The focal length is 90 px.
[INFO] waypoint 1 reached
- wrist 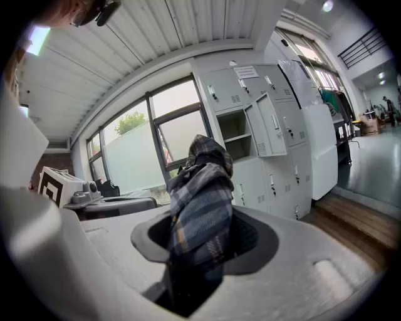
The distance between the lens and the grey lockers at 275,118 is 0.5 meters.
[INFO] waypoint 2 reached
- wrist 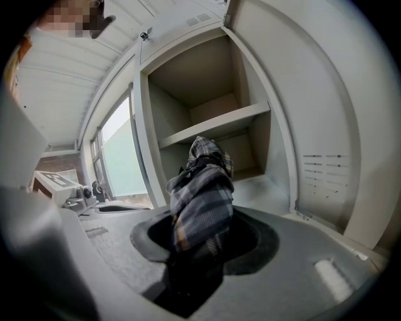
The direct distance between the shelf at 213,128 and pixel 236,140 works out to 0.4 meters.
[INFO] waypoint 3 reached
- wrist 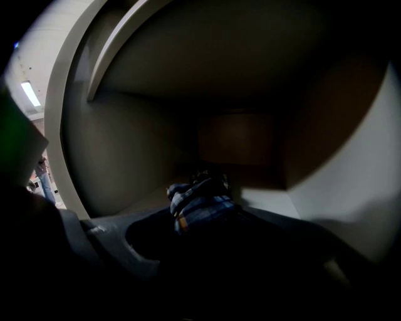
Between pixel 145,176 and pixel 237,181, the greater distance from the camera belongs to pixel 237,181.
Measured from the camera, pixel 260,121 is 0.3 meters away.
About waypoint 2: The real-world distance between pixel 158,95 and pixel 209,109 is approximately 0.3 meters.
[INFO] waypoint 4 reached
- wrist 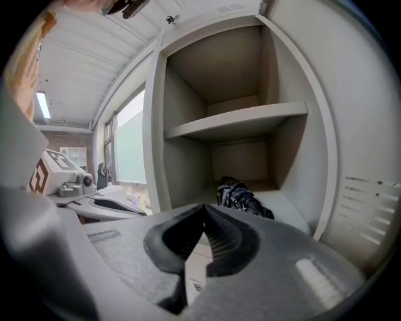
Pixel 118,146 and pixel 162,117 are 2.6 meters apart.
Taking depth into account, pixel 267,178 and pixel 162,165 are 0.5 meters apart.
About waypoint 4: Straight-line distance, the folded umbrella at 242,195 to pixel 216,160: 0.4 meters.
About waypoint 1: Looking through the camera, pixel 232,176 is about 0.8 meters away.
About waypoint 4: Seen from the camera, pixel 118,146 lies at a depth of 1.9 meters.
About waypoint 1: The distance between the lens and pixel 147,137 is 1.7 meters.
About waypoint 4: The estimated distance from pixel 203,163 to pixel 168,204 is 0.3 meters.
